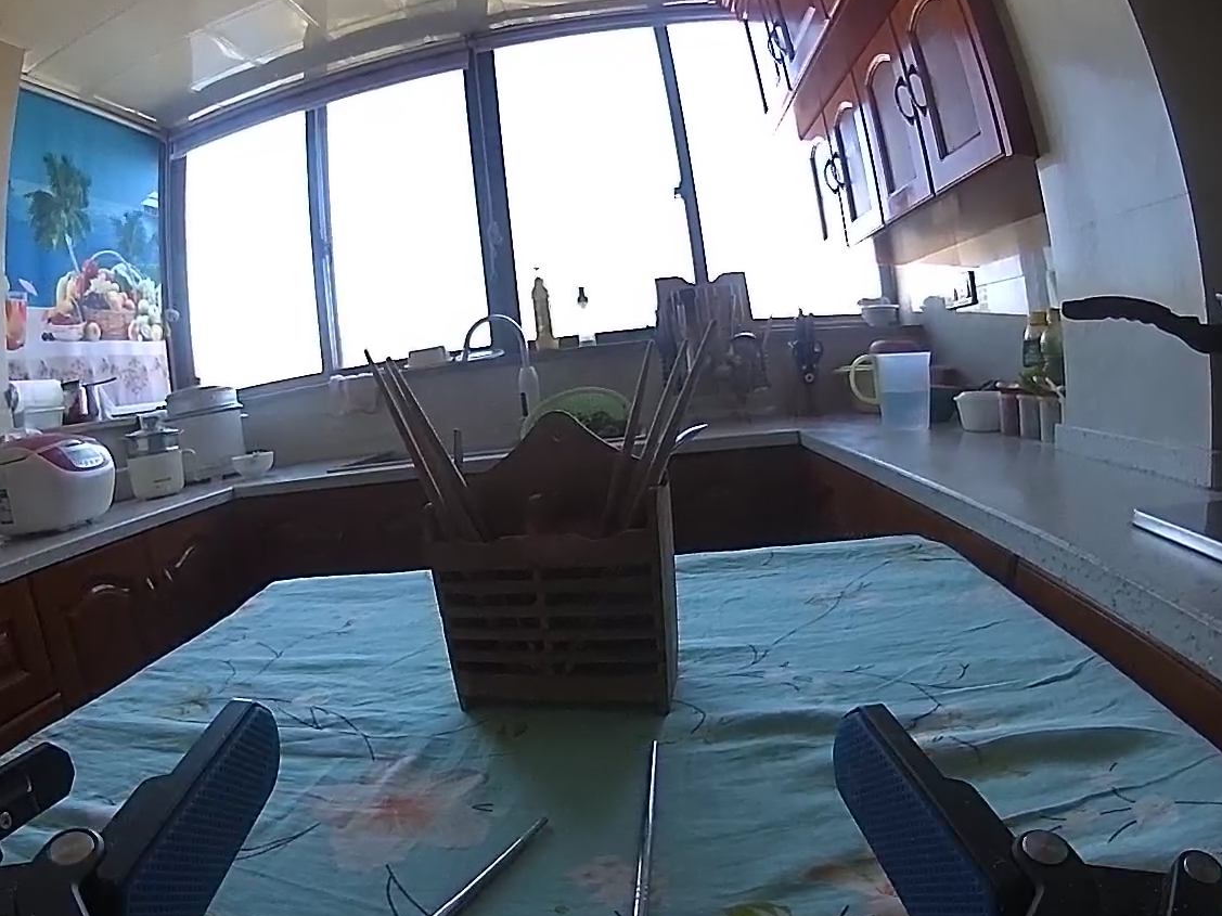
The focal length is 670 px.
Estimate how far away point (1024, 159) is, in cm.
72.1
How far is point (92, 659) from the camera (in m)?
1.075
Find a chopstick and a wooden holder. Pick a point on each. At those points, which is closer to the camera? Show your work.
Chopstick: at (643, 861), depth ~ 25.7 cm
Wooden holder: at (547, 621), depth ~ 40.4 cm
Depths: 25.7 < 40.4
Closer to the camera: chopstick
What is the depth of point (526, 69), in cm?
199.4
